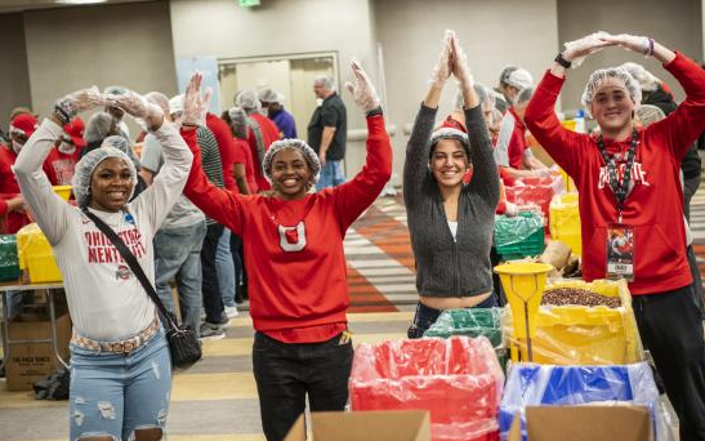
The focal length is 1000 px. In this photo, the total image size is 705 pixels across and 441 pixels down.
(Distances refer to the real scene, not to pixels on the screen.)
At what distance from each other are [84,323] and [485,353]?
1.74 metres

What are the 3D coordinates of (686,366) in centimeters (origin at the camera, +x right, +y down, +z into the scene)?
(121, 53, 364)

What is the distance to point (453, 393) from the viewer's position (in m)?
2.33

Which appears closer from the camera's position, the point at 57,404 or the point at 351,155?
the point at 57,404

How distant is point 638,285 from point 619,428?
1.66 meters

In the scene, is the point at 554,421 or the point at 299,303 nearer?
the point at 554,421

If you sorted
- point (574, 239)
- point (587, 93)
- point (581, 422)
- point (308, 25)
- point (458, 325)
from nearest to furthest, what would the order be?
point (581, 422) < point (458, 325) < point (587, 93) < point (574, 239) < point (308, 25)

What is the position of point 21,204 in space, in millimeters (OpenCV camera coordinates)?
(-2510, -122, 7552)

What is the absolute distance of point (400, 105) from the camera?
58.8 feet

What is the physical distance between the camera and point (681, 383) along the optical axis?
3.66 meters

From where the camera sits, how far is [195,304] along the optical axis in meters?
7.38

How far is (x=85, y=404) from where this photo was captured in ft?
12.0

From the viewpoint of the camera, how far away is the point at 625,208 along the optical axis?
366 cm

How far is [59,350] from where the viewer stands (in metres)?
6.93

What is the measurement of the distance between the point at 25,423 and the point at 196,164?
2982mm

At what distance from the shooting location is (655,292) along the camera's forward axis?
11.9ft

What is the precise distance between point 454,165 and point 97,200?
55.3 inches

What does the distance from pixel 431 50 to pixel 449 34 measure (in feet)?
46.9

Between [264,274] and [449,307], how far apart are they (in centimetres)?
76

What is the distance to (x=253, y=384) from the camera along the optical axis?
6.59 metres

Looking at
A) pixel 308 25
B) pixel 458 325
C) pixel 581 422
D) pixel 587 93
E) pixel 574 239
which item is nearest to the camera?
pixel 581 422

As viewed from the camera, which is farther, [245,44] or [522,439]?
[245,44]

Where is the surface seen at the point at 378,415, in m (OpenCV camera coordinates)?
(0.06, 0.42, 2.14)
